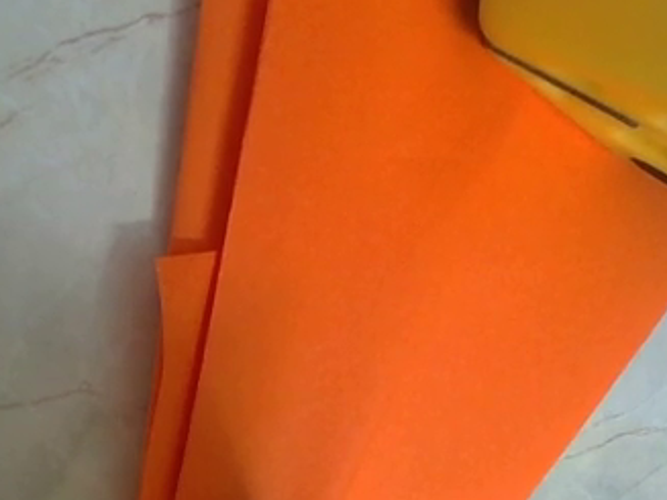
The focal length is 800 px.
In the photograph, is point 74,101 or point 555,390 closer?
point 74,101

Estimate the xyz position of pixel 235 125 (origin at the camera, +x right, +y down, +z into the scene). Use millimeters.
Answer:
(-10, -12, 79)

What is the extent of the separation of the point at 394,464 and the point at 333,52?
5.3 cm

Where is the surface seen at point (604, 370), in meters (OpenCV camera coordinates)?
(0.044, 0.020, 0.135)

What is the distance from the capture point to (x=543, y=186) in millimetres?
113

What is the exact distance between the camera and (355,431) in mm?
99

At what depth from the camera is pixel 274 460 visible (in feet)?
0.297

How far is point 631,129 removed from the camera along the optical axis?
10.1 centimetres

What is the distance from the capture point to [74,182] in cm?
7.0

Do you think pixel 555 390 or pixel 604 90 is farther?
pixel 555 390

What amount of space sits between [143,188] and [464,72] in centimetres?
4.3

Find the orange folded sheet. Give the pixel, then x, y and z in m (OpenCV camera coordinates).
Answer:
(429, 258), at (0.012, 0.001, 0.101)

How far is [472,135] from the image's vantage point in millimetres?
101

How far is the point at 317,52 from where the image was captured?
0.272 ft

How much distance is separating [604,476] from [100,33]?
0.118 metres

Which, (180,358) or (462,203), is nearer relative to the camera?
(180,358)

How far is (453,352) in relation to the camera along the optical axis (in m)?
0.108

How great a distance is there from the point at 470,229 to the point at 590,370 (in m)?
0.042
